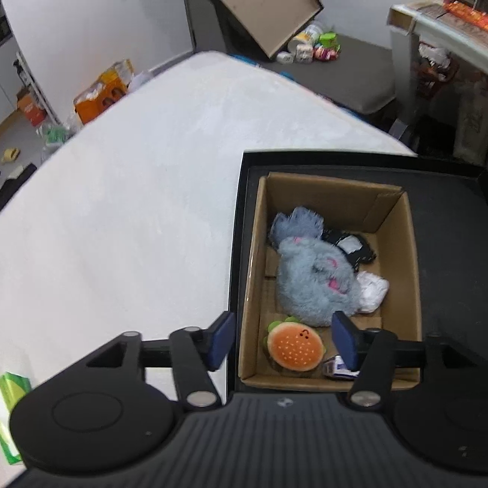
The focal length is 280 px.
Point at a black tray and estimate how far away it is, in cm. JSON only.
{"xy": [471, 270], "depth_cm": 34.2}
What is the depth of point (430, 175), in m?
0.41
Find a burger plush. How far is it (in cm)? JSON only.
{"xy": [294, 347], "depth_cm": 26.1}
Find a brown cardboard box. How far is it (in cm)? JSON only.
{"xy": [410, 263], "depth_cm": 25.0}
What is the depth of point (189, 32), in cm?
118.7
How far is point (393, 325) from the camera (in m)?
0.27
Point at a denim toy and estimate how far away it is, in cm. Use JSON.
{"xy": [297, 223], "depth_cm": 31.1}
